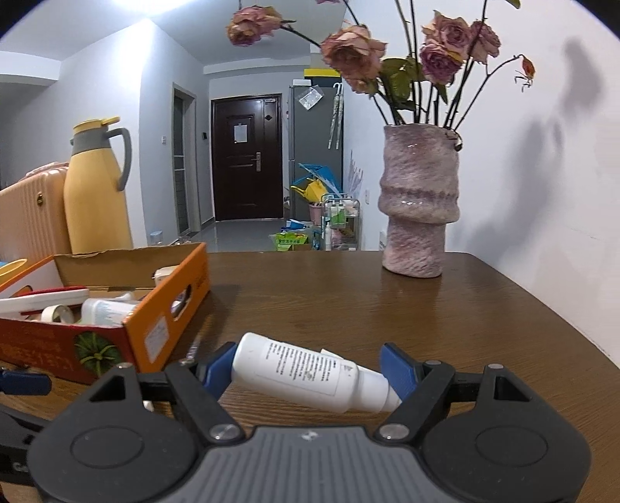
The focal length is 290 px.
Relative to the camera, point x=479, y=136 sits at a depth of 49.5 centimeters.
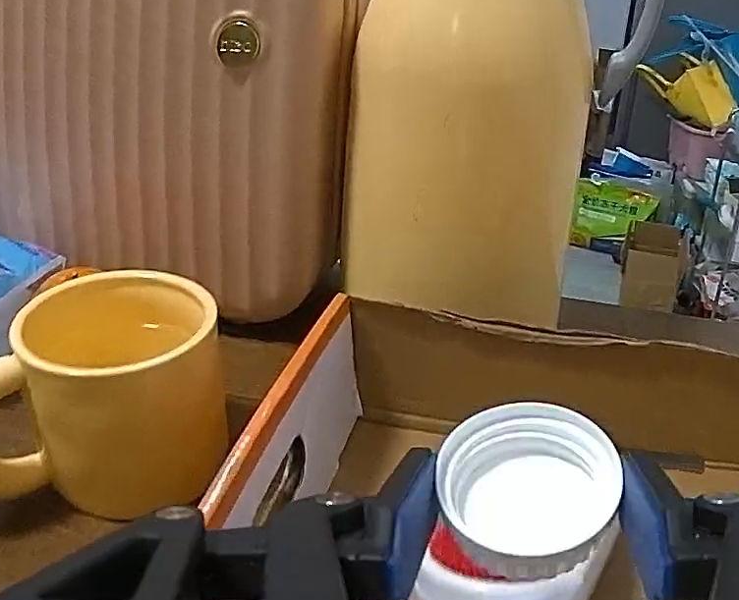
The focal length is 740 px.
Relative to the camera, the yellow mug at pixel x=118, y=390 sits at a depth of 27.4 centimeters.
